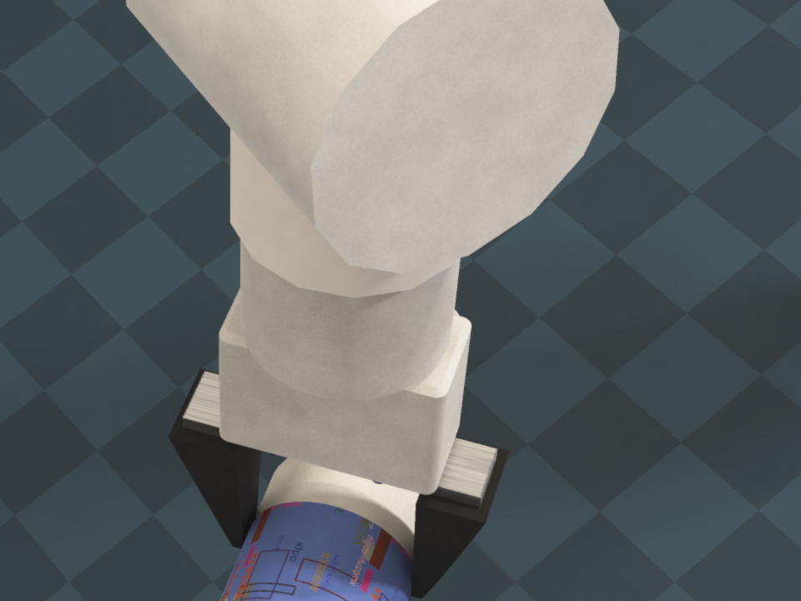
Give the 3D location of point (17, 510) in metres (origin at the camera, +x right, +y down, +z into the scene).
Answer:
(-0.193, 0.105, 1.090)

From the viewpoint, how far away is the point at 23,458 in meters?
1.107

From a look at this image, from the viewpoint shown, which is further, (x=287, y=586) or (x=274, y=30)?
(x=287, y=586)

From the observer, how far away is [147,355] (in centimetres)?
112.8

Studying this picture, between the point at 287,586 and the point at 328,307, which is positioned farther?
the point at 287,586

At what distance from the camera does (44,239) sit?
1188 millimetres

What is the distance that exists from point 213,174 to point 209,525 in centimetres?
22.0

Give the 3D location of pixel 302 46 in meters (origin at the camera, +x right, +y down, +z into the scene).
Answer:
(-0.023, -0.060, 0.514)

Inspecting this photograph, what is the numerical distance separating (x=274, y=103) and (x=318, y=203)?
2.6 centimetres

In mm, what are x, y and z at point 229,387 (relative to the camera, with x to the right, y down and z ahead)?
(-53, 27, 668)

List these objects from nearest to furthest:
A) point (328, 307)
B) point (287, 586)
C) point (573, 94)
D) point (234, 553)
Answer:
1. point (573, 94)
2. point (328, 307)
3. point (287, 586)
4. point (234, 553)

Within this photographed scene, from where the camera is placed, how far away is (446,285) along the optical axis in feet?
2.033

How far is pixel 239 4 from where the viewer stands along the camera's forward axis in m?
0.532

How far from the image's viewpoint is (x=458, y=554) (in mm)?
705

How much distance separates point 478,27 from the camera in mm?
516

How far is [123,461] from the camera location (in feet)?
3.585

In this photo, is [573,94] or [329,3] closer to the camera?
[329,3]

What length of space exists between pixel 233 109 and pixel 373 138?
4.5cm

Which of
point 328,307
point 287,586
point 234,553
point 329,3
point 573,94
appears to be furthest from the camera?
point 234,553

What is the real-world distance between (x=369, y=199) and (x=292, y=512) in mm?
216

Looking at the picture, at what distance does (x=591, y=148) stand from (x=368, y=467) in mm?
496

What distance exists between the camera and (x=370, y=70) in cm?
50.4

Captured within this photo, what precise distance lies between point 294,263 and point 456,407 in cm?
10.8
